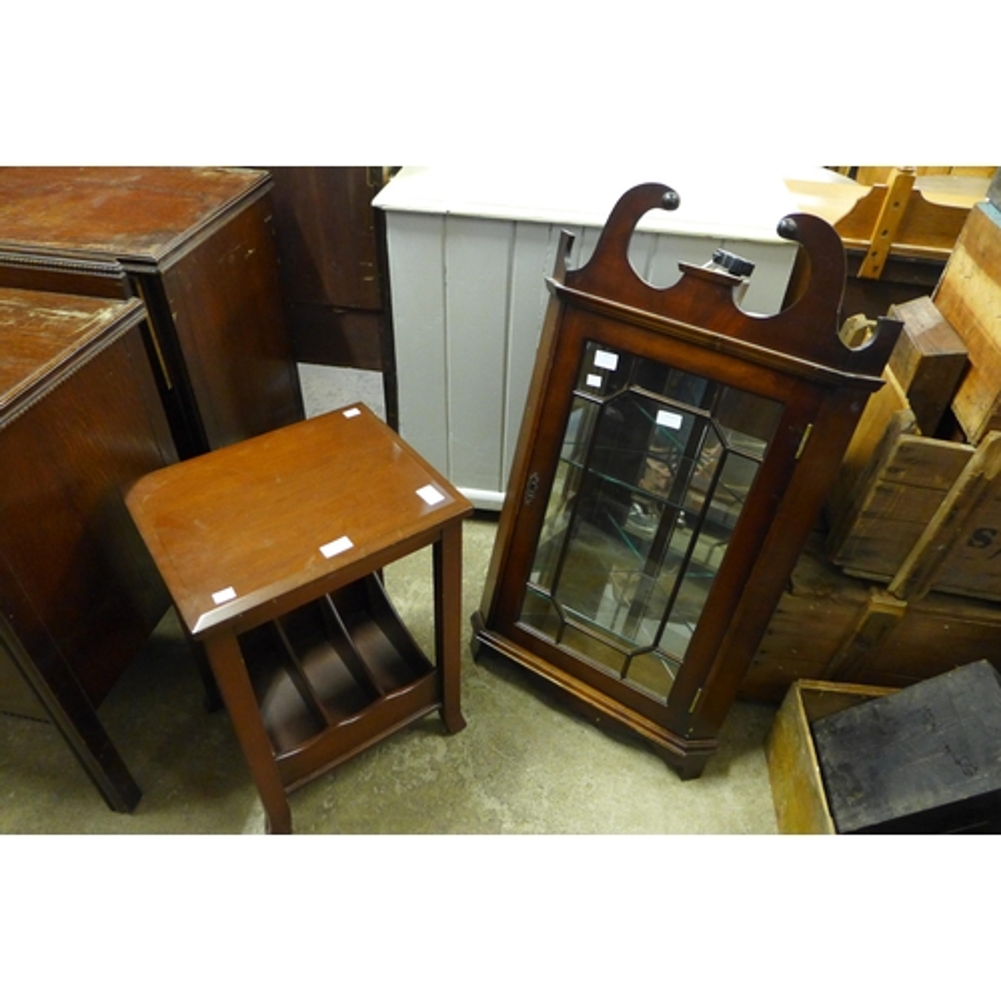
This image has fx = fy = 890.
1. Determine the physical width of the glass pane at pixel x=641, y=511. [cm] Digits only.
31
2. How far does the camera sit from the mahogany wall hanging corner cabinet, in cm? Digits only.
146
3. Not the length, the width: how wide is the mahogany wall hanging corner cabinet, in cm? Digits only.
50
